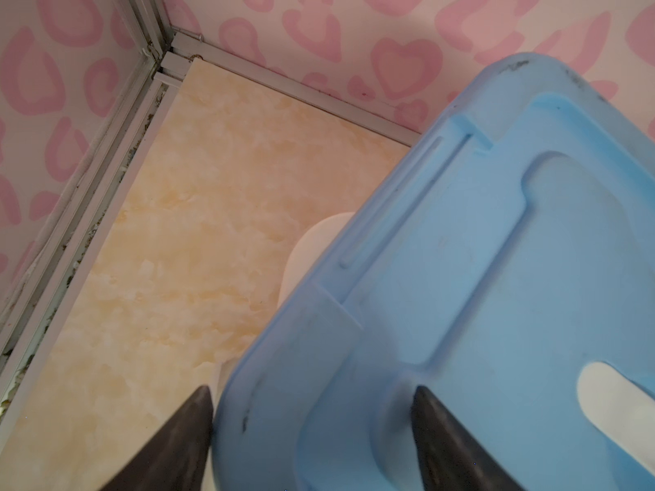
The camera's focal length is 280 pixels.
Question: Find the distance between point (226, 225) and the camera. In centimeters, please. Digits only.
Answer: 28.2

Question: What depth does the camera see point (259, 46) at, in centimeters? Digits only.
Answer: 32.3

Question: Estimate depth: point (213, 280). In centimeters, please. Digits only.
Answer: 27.0

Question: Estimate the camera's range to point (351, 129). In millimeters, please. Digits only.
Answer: 336

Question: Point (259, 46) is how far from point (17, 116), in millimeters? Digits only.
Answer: 244

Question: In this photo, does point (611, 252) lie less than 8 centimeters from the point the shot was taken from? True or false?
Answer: false

